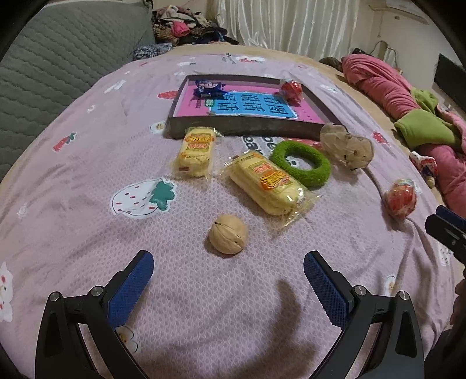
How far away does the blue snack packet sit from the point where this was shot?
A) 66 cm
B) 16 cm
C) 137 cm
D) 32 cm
D) 32 cm
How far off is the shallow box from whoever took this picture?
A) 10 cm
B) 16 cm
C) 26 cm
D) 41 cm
C) 26 cm
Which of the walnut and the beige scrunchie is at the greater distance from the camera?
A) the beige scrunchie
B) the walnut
A) the beige scrunchie
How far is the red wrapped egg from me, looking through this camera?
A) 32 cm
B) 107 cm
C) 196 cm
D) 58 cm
A) 32 cm
